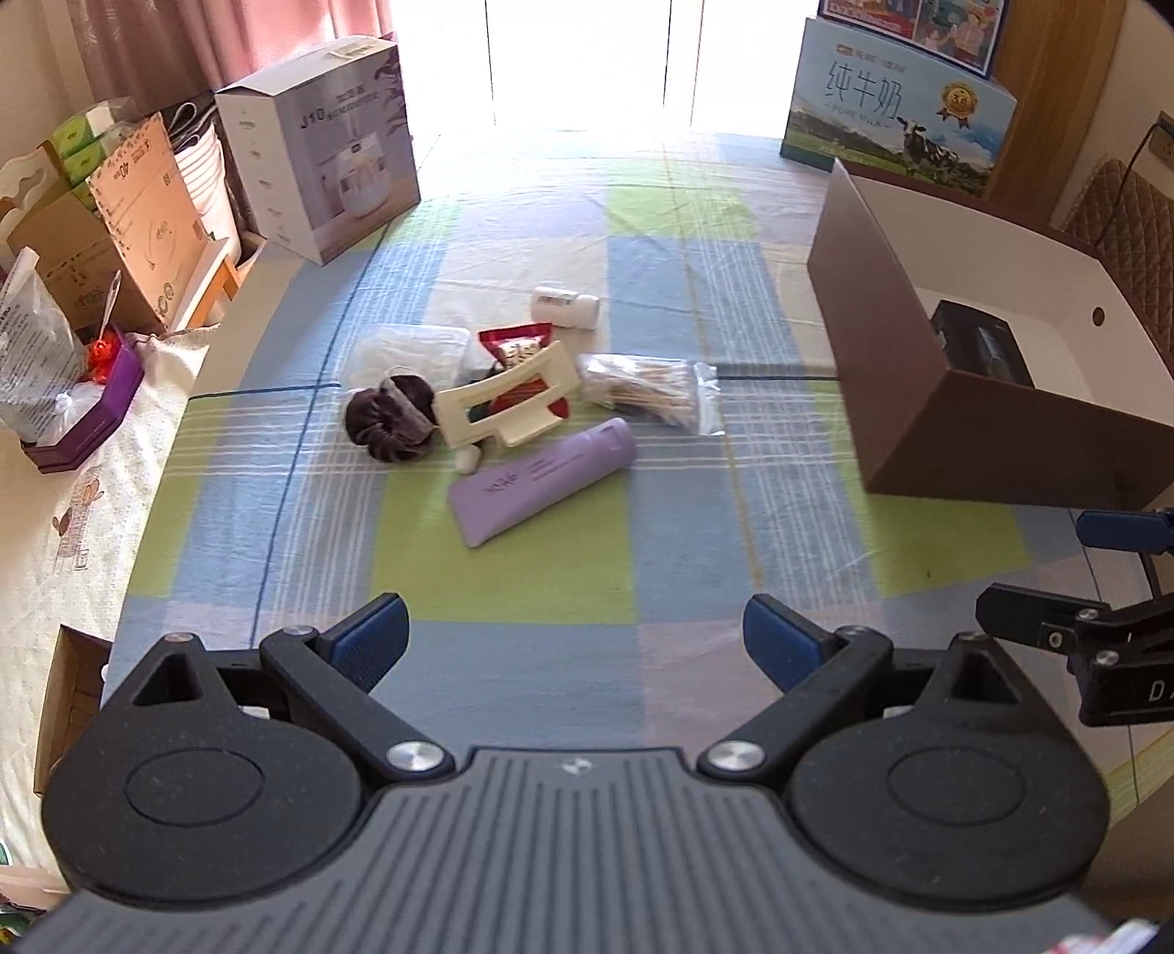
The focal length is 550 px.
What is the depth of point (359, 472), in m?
0.327
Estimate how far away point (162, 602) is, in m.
0.268
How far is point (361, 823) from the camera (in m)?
0.047
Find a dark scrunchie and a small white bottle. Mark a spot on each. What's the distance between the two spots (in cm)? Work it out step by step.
Dark scrunchie: pixel (393, 422), depth ≈ 30.4 cm
Small white bottle: pixel (560, 306), depth ≈ 37.6 cm
Difference across the image ≈ 12.9 cm
Depth difference = 37.6 - 30.4 = 7.2 cm
Total distance = √(difference across the image² + depth difference²) = √(12.9² + 7.2²) = 14.8 cm
